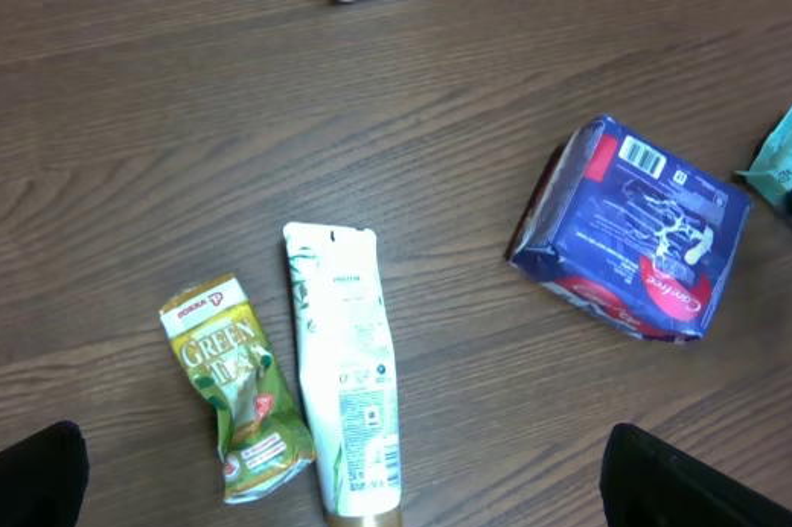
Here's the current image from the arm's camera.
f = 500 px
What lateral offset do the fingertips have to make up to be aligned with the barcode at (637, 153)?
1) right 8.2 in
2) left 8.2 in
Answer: 1) right 8.2 in
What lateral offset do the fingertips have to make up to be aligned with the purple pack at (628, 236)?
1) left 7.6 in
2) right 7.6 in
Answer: 2) right 7.6 in
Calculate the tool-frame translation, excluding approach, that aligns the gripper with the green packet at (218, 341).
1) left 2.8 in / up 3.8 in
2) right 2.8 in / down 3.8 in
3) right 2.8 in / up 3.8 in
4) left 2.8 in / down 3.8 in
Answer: 4) left 2.8 in / down 3.8 in
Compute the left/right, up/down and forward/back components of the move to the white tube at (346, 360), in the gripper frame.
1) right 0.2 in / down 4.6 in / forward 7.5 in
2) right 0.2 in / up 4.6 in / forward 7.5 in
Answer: 1) right 0.2 in / down 4.6 in / forward 7.5 in
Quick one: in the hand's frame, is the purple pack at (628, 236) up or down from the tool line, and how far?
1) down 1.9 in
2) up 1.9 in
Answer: 1) down 1.9 in
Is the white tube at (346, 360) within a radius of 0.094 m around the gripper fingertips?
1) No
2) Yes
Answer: 1) No
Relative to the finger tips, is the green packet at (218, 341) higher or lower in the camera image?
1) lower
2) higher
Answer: 2) higher
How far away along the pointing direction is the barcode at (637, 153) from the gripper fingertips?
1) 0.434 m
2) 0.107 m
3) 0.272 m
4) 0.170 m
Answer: 3) 0.272 m
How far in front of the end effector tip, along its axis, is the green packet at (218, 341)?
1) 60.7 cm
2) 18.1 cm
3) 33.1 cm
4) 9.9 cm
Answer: 2) 18.1 cm
